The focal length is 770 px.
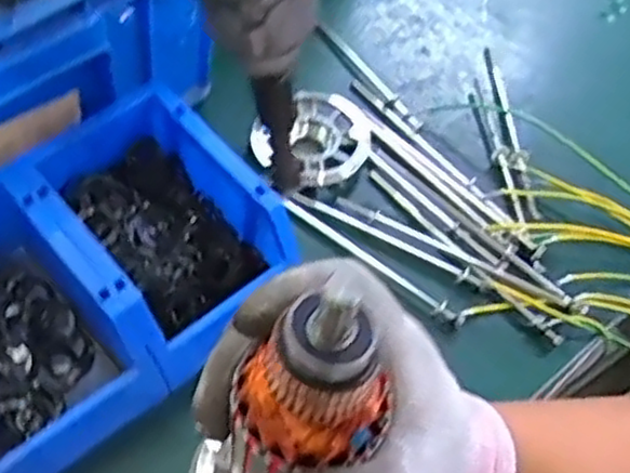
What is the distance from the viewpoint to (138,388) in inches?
15.62

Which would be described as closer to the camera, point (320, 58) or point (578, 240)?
point (578, 240)

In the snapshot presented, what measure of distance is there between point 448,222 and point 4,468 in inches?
12.14

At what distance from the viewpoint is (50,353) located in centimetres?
43.6

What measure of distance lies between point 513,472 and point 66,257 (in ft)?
0.789

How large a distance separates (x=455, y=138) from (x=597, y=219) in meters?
0.108

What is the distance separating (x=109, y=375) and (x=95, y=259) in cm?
7.6

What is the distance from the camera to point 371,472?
243 millimetres

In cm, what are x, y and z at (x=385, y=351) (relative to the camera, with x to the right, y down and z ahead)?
(2.4, 3.9, 26.3)

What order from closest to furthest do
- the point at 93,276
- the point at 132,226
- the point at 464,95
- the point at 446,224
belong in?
the point at 93,276 → the point at 132,226 → the point at 446,224 → the point at 464,95

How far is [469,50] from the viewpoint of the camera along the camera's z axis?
2.002 ft

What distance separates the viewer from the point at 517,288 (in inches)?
19.31

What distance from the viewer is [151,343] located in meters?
0.398

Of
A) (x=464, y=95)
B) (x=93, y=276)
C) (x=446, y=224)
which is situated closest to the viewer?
(x=93, y=276)

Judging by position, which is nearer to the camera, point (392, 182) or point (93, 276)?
point (93, 276)

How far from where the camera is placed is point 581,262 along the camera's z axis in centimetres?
52.6

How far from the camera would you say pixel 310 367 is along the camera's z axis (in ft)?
0.681

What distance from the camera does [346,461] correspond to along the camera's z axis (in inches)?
9.58

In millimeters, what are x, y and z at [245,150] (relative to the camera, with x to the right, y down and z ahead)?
(-48, -59, 528)

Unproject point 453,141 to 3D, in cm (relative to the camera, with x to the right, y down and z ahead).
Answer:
(9.6, -6.7, 55.4)

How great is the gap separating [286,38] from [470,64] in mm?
399

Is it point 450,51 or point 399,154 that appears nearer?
point 399,154

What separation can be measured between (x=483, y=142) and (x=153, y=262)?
0.825 ft
